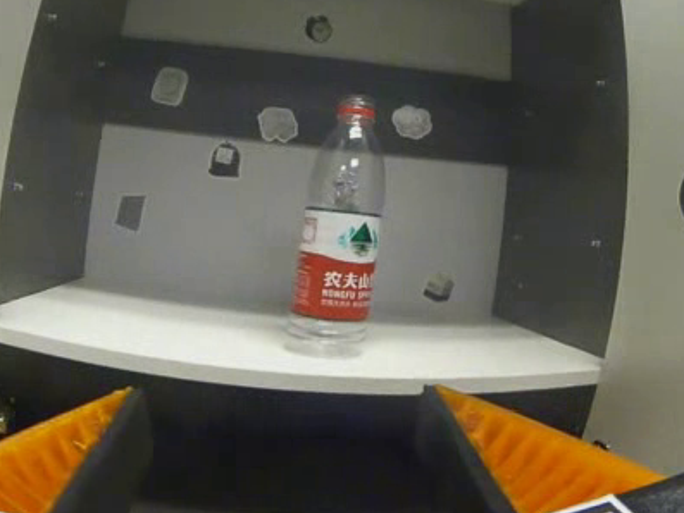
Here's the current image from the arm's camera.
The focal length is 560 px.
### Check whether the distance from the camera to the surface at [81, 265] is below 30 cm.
no

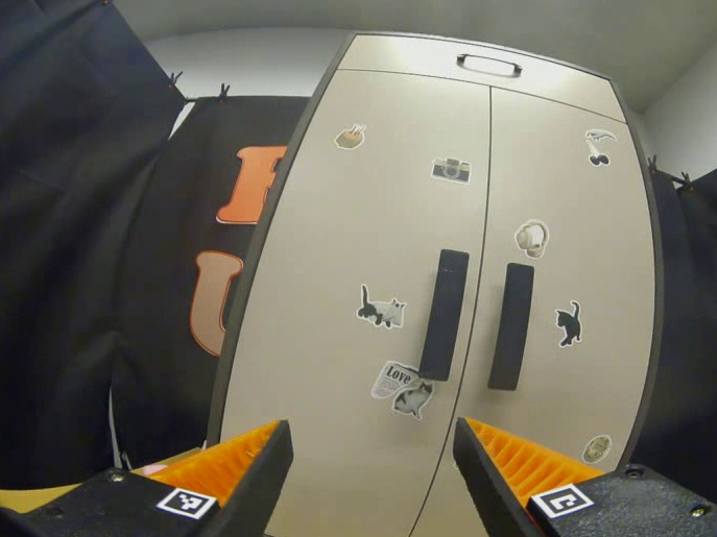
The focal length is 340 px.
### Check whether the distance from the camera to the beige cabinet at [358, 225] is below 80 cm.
yes

